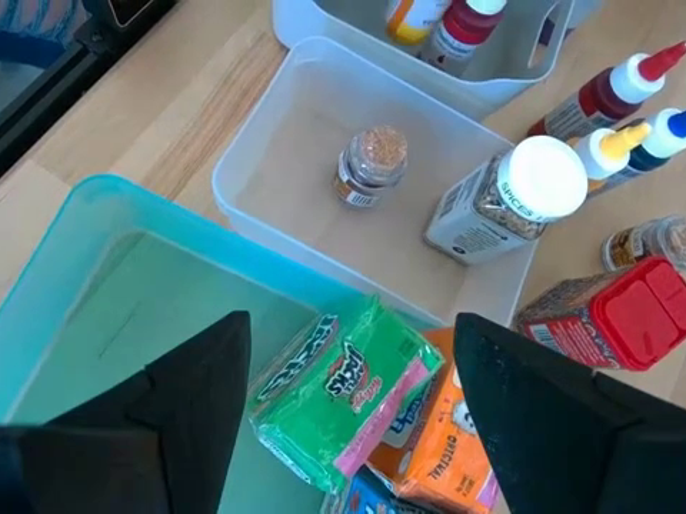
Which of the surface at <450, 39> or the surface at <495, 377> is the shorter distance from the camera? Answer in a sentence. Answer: In the comparison between the surface at <450, 39> and the surface at <495, 377>, the closer to the camera is the surface at <495, 377>.
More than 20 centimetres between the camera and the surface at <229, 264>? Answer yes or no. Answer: yes
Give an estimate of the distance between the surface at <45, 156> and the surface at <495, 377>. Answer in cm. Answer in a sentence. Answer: The direct distance between the surface at <45, 156> and the surface at <495, 377> works out to 32 centimetres.
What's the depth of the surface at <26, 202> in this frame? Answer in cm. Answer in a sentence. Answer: The distance between the lens and the surface at <26, 202> is 28 centimetres.
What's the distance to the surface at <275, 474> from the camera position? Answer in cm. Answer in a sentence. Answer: The camera sees the surface at <275, 474> at a depth of 28 centimetres.
